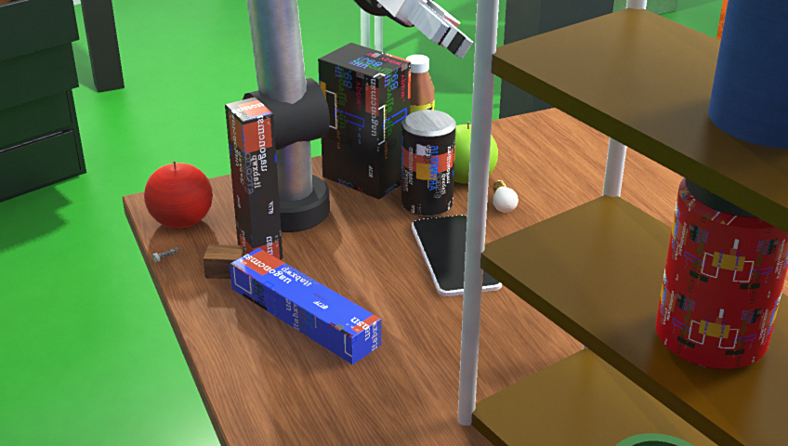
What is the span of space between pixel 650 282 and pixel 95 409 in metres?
1.554

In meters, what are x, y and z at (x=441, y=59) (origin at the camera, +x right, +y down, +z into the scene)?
(0.163, -0.560, 3.624)

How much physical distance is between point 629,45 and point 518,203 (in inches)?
21.58

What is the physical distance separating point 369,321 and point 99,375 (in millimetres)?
1309

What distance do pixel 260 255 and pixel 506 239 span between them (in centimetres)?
36.7

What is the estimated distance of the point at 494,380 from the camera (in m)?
1.082

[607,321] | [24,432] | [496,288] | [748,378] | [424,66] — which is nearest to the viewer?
[748,378]

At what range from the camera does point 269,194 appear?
1207mm

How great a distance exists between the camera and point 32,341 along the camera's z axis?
2344 mm

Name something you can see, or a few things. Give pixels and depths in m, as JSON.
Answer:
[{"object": "bulb", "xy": [504, 197], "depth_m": 1.332}, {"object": "phone", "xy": [447, 254], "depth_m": 1.258}]

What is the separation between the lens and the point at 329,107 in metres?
1.358

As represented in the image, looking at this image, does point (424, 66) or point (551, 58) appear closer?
point (551, 58)

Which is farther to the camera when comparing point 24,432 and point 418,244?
point 24,432

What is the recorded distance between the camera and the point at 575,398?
1.037m

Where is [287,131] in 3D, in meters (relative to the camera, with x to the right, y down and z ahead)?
(-0.124, -0.107, 1.242)

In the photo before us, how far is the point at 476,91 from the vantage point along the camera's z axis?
837 millimetres

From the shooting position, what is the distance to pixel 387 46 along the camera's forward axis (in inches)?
146.05

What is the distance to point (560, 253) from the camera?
3.014 feet
